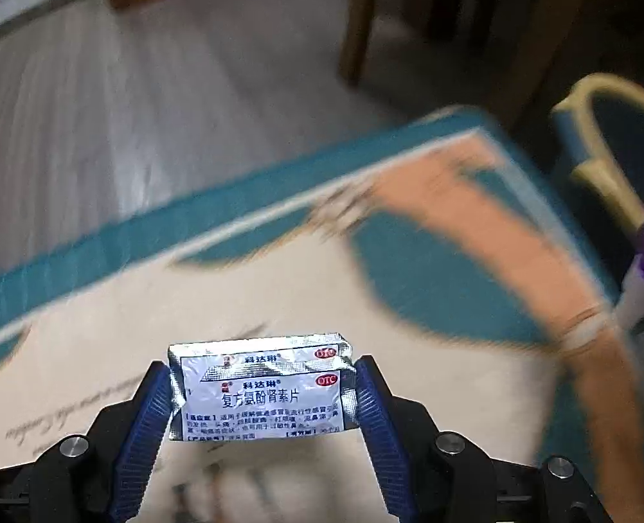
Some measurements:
Question: What's the camera depth reading for the spot at pixel <442, 271> (centimetres)? Number only.
Answer: 22.7

Question: Is distance camera to the spot at pixel <223, 501> smaller than 7 cm?
Answer: No

Question: The spot at pixel <32, 381> is how far from the camera (centimetres)? Number only.
Answer: 17.7

Question: Tell me the distance between the camera and the spot at pixel <346, 438>. (in centimetres) Number only.
Answer: 18.2

Question: From where this photo was taken, how far away is the spot at pixel <66, 205> (centimetres)? Number only.
Answer: 52.1

